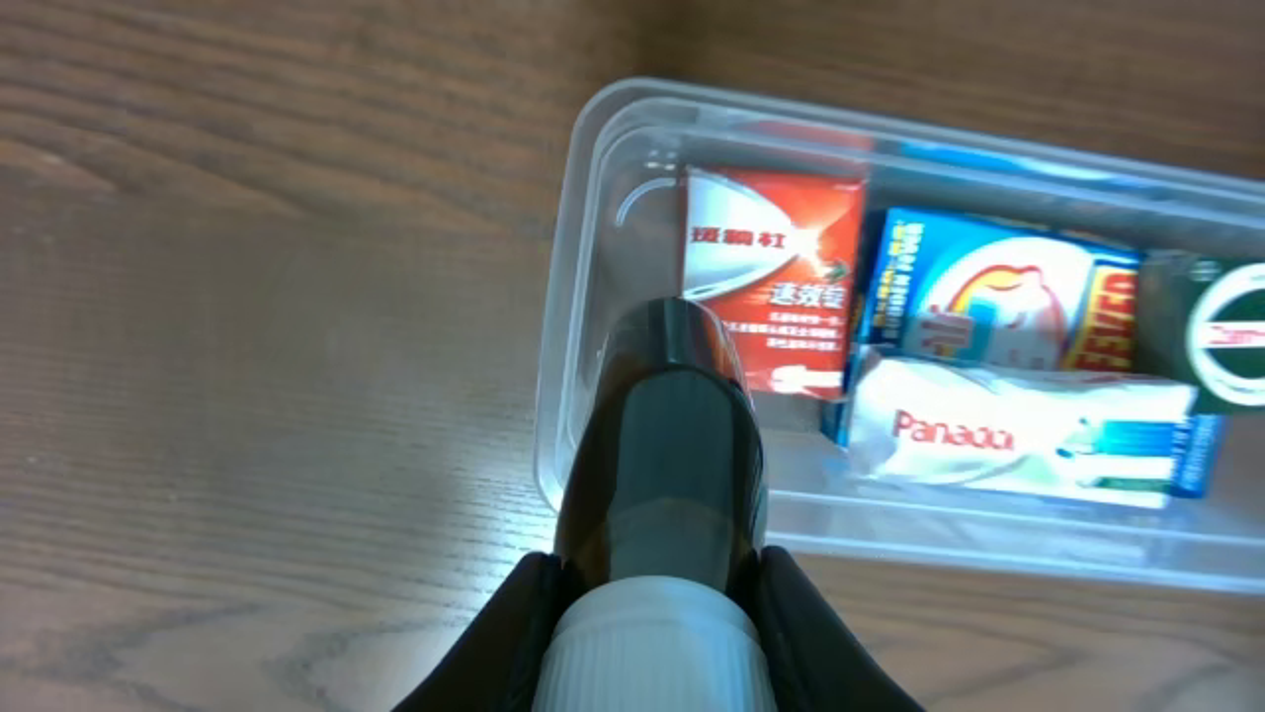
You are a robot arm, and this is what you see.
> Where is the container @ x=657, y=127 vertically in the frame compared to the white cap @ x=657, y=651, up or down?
Up
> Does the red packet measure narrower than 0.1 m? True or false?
True
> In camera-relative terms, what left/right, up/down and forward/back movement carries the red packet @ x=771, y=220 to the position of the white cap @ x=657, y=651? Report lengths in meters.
0.049 m left, 0.083 m down, 0.177 m back
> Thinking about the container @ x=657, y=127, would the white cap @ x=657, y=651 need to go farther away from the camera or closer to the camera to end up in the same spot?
Farther
